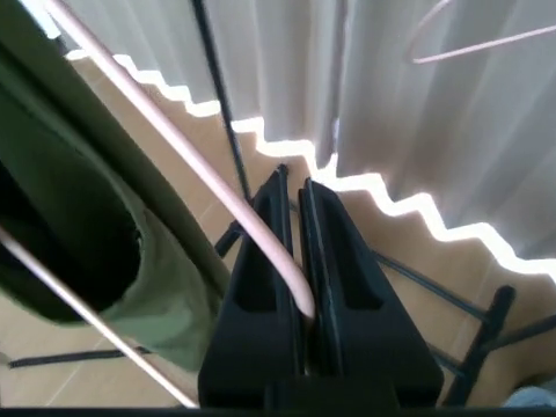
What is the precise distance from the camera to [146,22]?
1020 mm

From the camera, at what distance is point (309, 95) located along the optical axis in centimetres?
99.7

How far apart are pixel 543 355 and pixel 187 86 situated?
126.3 cm

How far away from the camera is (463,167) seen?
958 mm

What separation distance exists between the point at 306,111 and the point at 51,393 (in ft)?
3.433

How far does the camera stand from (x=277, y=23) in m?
0.805

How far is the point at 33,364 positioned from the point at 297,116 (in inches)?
40.53

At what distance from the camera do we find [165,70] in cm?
120.6

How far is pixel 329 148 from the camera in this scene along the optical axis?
1134 millimetres

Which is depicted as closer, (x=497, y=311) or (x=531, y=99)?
(x=531, y=99)

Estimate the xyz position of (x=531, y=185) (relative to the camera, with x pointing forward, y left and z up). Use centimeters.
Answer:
(89.7, -60.0, 5.4)

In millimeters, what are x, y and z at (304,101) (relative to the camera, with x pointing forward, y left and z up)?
(1019, -71, 290)

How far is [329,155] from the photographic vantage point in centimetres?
115.7

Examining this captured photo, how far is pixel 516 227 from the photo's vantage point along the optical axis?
102.3cm

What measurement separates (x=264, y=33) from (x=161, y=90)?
64.0 cm

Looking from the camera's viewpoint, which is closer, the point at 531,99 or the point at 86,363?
the point at 531,99

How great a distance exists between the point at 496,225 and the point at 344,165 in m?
0.449

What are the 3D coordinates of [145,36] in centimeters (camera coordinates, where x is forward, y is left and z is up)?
(108.9, 39.0, 50.7)

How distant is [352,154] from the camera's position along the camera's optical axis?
43.27 inches

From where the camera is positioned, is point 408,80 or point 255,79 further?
point 255,79

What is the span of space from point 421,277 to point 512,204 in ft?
0.984
